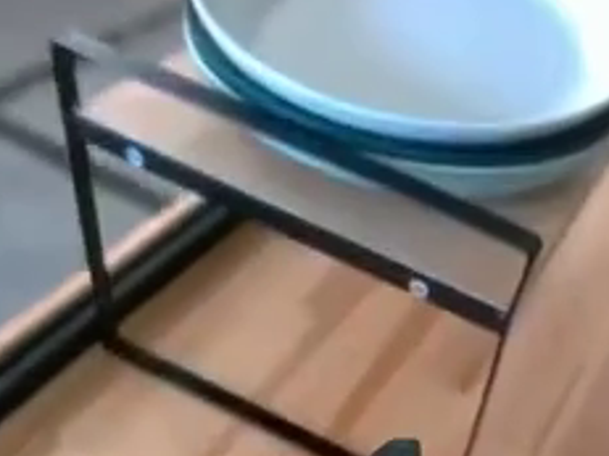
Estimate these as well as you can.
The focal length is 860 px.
<question>Say the depth of point (491, 25). (Unit: cm) Answer in a sentence.</question>
<answer>From the lens, point (491, 25) is about 40.0 cm away.</answer>
<question>How far away from the viewer does the shelf at (304, 177) sit in cm? Answer in a sentence.</question>
<answer>The distance between the lens and the shelf at (304, 177) is 35.0 cm.</answer>
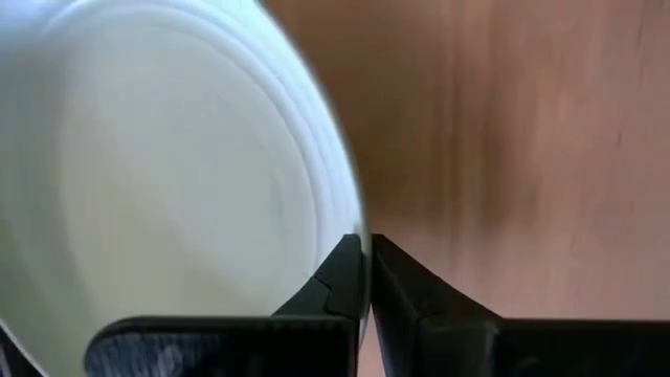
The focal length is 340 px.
<question>Say the depth of the pale green plate at (158, 178). (Unit: cm) Answer in a sentence.</question>
<answer>From the lens, the pale green plate at (158, 178) is about 13.8 cm away.</answer>
<question>How far away from the viewer does point (421, 40) sit in cm? Answer in a sentence.</question>
<answer>The distance between the lens and point (421, 40) is 10.6 cm.</answer>
